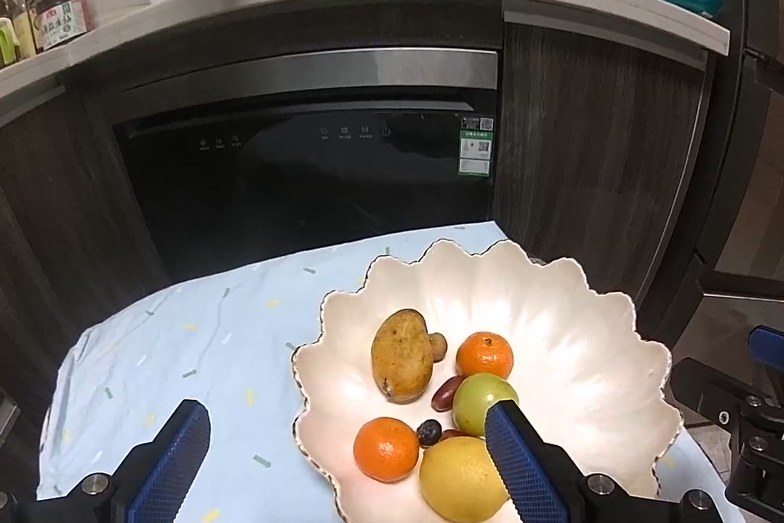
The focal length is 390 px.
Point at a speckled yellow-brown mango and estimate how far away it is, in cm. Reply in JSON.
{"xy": [401, 354], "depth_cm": 29.4}
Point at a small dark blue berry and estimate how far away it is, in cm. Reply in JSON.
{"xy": [429, 431], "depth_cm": 26.5}
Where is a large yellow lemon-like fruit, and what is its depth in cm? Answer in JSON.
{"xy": [457, 481], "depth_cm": 20.4}
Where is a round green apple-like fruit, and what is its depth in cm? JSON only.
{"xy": [477, 399], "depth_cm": 25.0}
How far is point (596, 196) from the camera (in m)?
0.475
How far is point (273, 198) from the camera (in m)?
0.581
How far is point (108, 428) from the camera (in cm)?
29.9
